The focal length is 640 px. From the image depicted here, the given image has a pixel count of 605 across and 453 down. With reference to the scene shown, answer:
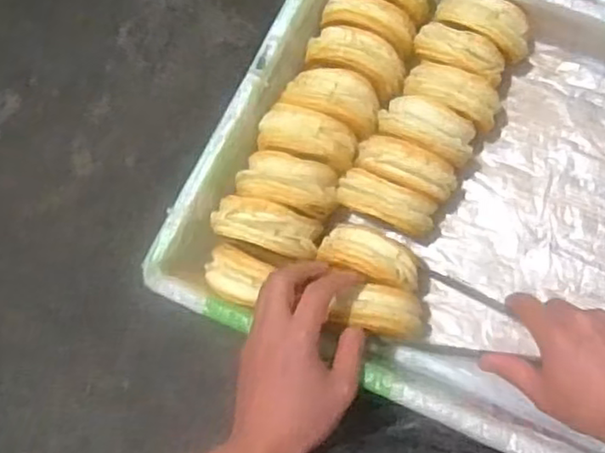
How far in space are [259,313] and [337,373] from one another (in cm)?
8.0

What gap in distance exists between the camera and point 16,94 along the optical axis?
71.95 inches

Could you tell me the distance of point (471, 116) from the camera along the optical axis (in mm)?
611

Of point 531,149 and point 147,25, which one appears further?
point 147,25

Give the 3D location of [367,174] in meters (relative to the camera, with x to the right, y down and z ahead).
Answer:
(0.064, -0.050, 0.628)

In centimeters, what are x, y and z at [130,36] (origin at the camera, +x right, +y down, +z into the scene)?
(-42.7, -49.9, 179.1)

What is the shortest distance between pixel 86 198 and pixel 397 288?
131.3 centimetres

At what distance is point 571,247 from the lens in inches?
25.26

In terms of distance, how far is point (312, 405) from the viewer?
53.8 centimetres

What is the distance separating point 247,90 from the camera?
649 mm

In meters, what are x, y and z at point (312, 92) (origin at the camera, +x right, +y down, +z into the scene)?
(0.011, -0.134, 0.650)

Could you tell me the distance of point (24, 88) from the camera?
1.82 metres

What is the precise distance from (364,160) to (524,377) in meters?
0.25

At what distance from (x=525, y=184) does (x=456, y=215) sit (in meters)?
0.08

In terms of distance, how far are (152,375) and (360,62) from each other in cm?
124.6

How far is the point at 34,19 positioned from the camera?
182.6 centimetres

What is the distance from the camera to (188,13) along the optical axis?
175.7cm

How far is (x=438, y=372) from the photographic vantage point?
66.1 cm

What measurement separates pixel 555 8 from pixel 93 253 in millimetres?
1422
